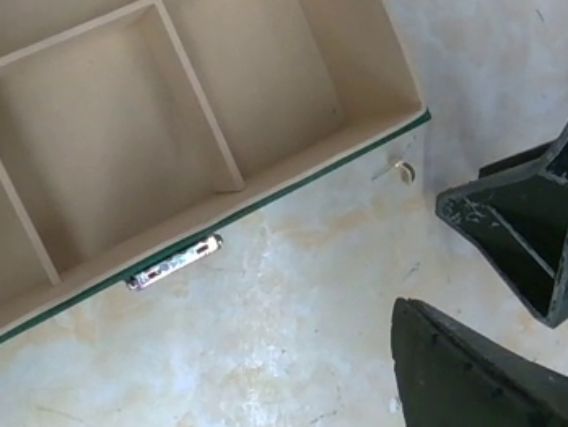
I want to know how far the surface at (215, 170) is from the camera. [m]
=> That's 0.289m.
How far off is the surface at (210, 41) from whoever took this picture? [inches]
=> I'd say 12.0in.
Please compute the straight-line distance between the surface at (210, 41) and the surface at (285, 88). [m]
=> About 0.039m apart.
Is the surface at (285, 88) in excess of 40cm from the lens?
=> No.
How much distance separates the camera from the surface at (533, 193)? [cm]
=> Close to 28.6cm.
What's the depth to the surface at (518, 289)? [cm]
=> It's 30.1cm away.
